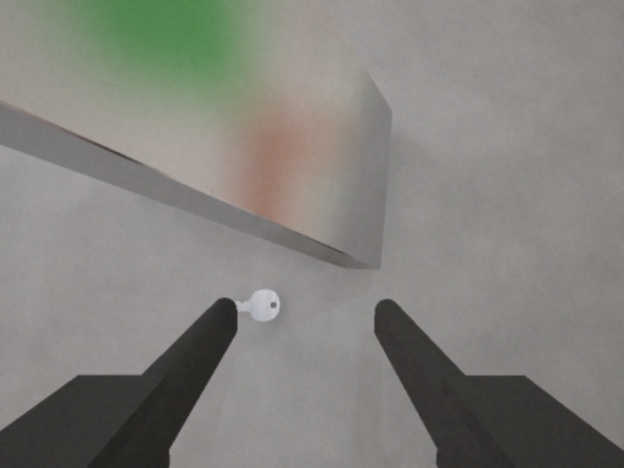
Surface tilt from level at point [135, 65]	46 deg
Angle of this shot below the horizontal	75 deg
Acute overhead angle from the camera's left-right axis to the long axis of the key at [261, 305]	1 deg
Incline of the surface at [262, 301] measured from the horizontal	0 deg
